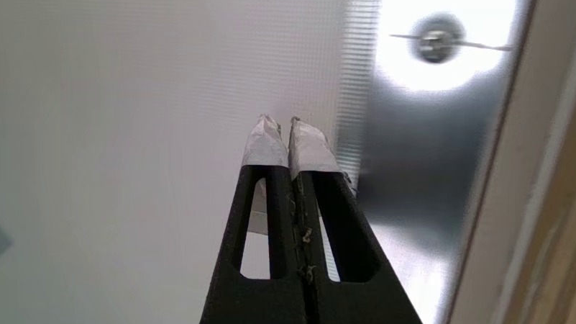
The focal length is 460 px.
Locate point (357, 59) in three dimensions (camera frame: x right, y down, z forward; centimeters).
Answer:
(2.3, -3.5, 15.9)

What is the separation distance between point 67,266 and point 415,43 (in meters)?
0.209

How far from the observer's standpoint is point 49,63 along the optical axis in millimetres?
194

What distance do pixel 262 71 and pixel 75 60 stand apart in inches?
3.34

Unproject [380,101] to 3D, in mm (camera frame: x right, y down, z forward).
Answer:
(32, -21, 163)

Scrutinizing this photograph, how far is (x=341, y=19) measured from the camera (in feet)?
0.508

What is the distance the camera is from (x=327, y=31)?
15.8cm

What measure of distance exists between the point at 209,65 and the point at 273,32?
2.9cm

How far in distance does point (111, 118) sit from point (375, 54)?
0.116 metres

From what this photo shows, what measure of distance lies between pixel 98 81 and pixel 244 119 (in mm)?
68

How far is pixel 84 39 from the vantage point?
18.5 cm

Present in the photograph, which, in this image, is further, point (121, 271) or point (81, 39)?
point (121, 271)

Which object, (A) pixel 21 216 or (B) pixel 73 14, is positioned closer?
(B) pixel 73 14

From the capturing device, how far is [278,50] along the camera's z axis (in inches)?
6.51

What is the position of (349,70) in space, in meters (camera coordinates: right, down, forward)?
(0.021, -0.032, 0.161)

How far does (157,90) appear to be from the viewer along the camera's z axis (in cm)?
18.6

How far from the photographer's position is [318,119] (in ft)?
0.555

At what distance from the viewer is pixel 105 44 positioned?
0.183 meters

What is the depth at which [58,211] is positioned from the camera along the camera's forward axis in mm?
229

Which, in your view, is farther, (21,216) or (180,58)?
(21,216)

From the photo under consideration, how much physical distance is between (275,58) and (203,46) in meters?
0.029
